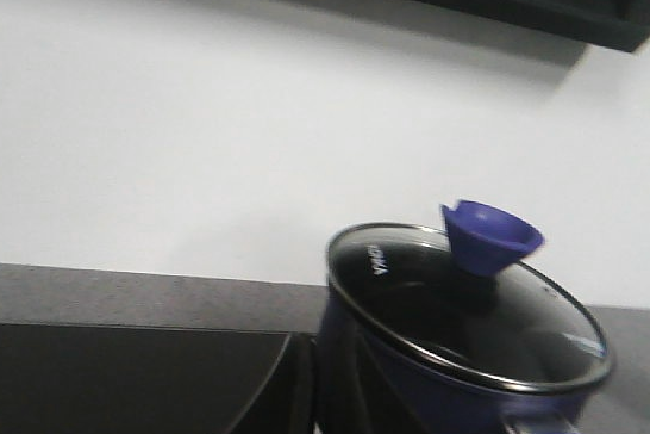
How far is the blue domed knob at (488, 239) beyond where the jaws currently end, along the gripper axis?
Roughly 179 millimetres
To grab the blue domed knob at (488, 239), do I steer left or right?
Right
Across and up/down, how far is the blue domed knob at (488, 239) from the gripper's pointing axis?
Right 86 millimetres, down 48 millimetres
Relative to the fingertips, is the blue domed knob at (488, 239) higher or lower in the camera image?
Higher
